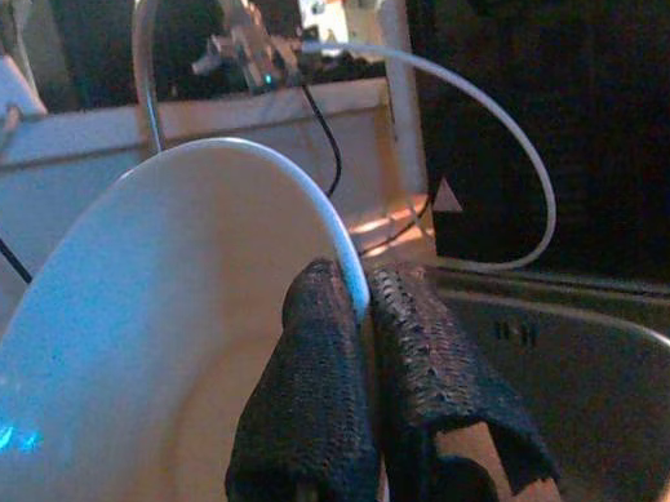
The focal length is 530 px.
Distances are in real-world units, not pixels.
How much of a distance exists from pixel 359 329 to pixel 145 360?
0.124 metres

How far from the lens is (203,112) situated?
0.548 metres

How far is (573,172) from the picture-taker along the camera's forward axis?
0.514m

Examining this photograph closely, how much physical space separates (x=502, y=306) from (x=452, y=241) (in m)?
0.136

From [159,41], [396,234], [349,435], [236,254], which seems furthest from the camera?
[396,234]

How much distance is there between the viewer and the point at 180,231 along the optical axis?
0.546 ft

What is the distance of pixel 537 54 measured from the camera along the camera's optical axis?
1.653 ft

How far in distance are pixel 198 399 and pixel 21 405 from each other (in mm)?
59

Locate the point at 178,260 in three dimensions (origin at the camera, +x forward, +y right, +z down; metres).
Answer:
(0.172, -0.052, 0.003)

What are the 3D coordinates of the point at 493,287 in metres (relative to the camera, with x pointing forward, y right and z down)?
(0.561, 0.167, 0.039)

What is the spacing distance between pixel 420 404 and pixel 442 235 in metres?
0.602

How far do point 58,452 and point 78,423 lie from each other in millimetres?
10

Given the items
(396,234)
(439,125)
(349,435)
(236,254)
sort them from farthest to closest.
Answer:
(396,234) > (439,125) > (236,254) > (349,435)

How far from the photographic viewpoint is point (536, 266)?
1.880ft

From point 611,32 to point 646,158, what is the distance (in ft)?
0.370

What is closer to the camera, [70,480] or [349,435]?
[349,435]

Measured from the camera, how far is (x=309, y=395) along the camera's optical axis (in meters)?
0.063

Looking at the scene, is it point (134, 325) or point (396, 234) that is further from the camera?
point (396, 234)

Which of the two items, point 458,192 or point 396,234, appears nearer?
point 458,192

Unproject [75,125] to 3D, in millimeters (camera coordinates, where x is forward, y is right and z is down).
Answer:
(457, -231, -111)

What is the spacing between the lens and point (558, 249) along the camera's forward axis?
0.550 m

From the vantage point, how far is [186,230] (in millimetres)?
165

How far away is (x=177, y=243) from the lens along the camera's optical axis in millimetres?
169
